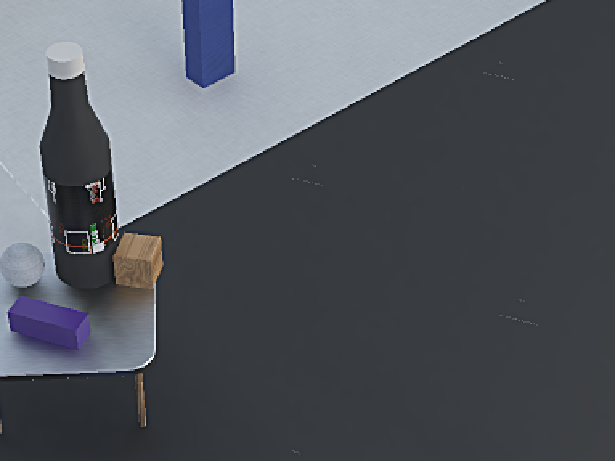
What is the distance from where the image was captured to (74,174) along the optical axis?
1.381 m

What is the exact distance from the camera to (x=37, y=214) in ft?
7.320

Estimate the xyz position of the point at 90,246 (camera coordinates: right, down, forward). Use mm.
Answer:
(-191, 14, 1432)

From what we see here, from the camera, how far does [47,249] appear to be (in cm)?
217.2

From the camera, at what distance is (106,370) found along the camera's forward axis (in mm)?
1379

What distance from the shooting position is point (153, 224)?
166.6 centimetres

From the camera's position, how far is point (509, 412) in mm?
1456

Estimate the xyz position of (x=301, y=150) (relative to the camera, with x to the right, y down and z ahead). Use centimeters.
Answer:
(-0.7, -8.7, 176.5)

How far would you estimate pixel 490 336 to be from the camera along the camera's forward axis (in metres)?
1.534

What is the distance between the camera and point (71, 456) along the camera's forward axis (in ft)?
4.635

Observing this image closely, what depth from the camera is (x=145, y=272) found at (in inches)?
57.00
